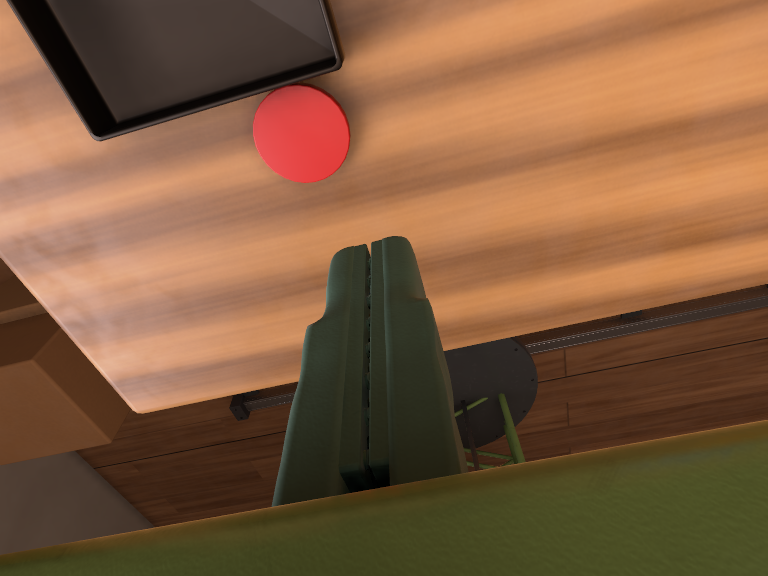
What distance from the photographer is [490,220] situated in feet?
0.986

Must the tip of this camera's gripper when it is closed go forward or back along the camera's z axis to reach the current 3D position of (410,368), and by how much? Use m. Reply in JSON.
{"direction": "back", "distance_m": 0.067}

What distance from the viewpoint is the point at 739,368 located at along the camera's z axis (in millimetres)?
1502

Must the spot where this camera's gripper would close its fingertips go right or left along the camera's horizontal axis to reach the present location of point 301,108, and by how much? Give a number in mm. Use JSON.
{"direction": "left", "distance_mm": 44}

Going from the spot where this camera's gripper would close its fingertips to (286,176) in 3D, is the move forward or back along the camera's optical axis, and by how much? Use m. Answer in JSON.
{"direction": "forward", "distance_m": 0.127}

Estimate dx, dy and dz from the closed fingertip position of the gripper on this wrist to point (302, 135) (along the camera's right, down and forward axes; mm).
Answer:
(-45, -73, 114)

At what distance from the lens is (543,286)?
1.087 ft

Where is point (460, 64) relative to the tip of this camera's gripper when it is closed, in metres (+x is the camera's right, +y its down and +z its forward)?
(0.044, -0.108, 0.102)

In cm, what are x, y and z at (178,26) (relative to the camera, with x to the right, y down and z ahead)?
(-10.6, -13.5, 23.1)

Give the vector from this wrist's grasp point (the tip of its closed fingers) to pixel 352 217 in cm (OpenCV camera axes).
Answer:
(-1.9, -3.2, 15.2)

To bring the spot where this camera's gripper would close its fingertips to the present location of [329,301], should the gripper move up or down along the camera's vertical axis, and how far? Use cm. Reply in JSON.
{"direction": "down", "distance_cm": 1.8}

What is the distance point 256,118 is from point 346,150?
5.3 cm

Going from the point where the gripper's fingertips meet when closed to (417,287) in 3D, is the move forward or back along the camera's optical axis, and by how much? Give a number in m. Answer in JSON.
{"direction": "back", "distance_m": 0.040}

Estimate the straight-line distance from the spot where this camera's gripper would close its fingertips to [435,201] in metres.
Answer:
0.156

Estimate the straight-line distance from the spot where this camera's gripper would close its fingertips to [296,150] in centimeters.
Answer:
14.5

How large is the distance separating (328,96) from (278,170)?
53 mm

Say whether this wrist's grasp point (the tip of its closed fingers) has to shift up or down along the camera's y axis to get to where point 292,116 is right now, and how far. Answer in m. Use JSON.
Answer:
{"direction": "up", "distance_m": 0.082}

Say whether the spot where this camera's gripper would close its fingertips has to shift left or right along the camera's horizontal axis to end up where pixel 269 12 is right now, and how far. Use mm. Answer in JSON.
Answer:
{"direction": "left", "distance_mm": 56}

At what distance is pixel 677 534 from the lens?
37 millimetres

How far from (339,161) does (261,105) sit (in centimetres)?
5.2
